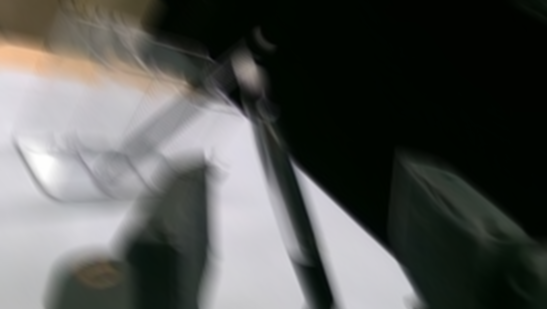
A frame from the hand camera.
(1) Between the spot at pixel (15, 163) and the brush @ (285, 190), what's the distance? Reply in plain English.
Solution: Just about 25.4 cm.
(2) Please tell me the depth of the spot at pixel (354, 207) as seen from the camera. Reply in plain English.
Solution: Depth: 117.3 cm.
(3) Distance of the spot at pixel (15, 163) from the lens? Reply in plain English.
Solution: Around 28.7 cm.
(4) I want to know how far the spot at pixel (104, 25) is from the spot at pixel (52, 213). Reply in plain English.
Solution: My estimate is 12.5 cm.
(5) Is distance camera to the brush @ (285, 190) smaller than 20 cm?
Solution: Yes
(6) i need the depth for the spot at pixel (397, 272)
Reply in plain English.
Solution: The depth is 47.2 cm.
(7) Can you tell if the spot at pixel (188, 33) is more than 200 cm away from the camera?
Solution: No
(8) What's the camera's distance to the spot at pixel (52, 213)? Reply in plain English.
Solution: Maybe 27.1 cm.
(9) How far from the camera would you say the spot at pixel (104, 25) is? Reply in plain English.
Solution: Its depth is about 29.2 cm.
